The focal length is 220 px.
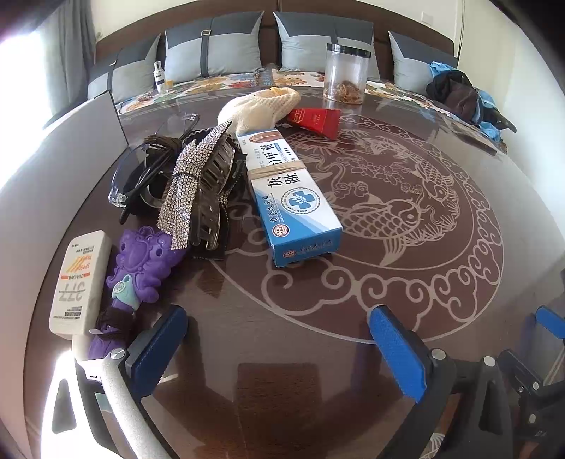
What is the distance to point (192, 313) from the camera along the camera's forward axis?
0.116 metres

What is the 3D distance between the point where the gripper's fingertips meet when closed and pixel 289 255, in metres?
0.030

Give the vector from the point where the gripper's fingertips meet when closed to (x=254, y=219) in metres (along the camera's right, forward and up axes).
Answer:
(-0.016, 0.026, 0.053)

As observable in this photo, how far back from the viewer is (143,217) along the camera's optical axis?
6.34 inches

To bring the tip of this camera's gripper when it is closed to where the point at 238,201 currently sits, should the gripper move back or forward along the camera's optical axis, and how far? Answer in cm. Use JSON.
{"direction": "forward", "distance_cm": 3.8}

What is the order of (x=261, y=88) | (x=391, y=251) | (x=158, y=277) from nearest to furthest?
(x=158, y=277) < (x=391, y=251) < (x=261, y=88)

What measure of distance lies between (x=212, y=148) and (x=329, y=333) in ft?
0.414

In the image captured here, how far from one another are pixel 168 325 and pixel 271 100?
0.738 feet

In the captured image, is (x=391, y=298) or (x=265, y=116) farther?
(x=265, y=116)

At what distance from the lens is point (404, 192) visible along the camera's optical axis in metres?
0.179

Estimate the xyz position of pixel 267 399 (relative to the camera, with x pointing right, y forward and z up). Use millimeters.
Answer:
(-5, 89, -77)

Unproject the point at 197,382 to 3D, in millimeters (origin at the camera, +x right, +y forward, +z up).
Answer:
(-42, 92, -73)

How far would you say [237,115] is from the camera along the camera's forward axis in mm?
189

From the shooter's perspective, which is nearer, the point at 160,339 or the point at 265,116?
the point at 160,339

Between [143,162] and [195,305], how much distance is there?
0.341ft

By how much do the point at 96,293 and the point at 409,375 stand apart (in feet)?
0.583

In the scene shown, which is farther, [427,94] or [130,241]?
[427,94]

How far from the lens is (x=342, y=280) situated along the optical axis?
0.128 meters

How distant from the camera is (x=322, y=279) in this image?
12.9 centimetres

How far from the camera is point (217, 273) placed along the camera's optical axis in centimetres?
13.1

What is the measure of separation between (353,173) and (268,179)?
94mm

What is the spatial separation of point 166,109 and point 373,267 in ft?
1.522

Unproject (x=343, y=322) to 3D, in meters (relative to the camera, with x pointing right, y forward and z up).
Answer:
(0.037, 0.113, -0.044)

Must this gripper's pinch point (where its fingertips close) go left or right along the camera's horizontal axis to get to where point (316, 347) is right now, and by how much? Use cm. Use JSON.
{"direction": "right", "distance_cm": 2.1}

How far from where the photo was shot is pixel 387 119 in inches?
11.82

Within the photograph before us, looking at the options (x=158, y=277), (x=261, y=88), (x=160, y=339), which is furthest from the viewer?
(x=261, y=88)

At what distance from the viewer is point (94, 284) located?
106 mm
